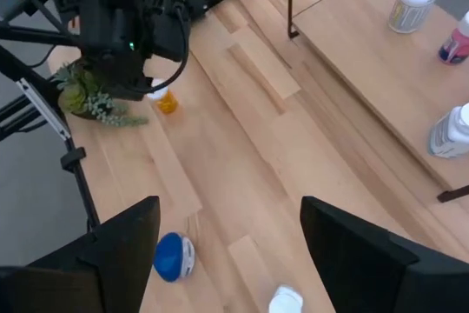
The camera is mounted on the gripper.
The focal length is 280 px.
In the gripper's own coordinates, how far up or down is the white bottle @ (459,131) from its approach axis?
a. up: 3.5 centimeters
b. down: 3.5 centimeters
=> b. down: 3.5 centimeters
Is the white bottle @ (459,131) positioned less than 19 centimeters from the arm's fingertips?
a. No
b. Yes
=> a. No
